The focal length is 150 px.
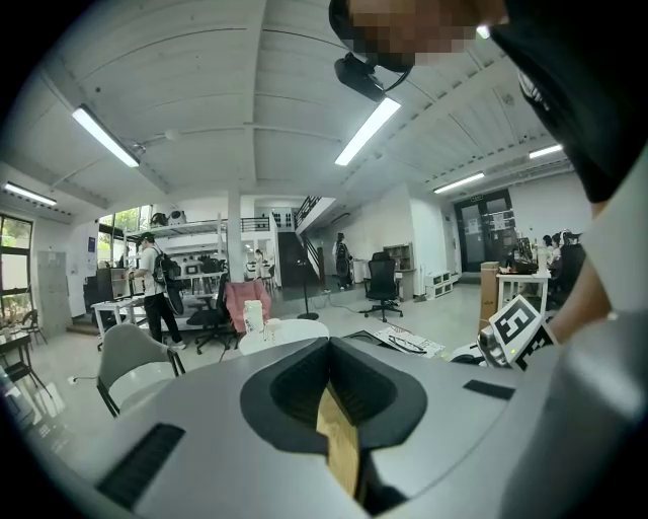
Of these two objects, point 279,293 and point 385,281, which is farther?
point 279,293

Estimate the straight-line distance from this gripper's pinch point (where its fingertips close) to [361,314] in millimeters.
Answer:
3024

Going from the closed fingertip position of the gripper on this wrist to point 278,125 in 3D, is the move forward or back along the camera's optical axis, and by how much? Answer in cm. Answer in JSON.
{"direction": "forward", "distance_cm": 147.0}

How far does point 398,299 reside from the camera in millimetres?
3372

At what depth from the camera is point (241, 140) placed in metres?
1.692

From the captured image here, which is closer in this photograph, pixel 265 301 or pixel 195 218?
pixel 265 301

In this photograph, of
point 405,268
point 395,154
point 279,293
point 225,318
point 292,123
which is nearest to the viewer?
point 292,123

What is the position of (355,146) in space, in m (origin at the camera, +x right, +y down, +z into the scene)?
(0.361, -1.434, 1.655)

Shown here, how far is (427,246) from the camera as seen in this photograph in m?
3.450

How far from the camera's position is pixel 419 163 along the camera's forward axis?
2.550m

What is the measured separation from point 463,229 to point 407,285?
10.371 ft

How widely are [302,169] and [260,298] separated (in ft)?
8.135

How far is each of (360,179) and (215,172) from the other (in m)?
3.002

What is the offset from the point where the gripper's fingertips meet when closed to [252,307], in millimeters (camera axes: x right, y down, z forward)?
(-416, 206, 662)

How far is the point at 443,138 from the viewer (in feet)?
5.716

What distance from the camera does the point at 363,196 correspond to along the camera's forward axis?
12.257ft

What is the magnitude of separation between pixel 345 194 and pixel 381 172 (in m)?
0.972

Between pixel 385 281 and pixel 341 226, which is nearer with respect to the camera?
pixel 385 281

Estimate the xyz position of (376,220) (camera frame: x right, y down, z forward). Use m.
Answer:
(1.406, -1.146, 4.215)

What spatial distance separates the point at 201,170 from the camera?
2.094 metres

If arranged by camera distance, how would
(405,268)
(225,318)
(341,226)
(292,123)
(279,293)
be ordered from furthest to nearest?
(341,226), (279,293), (405,268), (225,318), (292,123)

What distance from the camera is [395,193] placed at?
11.582ft

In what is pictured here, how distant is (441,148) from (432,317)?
302.4 cm

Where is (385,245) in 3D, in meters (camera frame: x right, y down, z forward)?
(1.596, -0.399, 4.052)

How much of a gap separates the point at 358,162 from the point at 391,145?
73.2cm

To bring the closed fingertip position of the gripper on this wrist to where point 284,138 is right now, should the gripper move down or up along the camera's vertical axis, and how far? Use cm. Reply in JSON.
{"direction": "up", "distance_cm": 182.5}

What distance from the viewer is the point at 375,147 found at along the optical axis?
2161mm
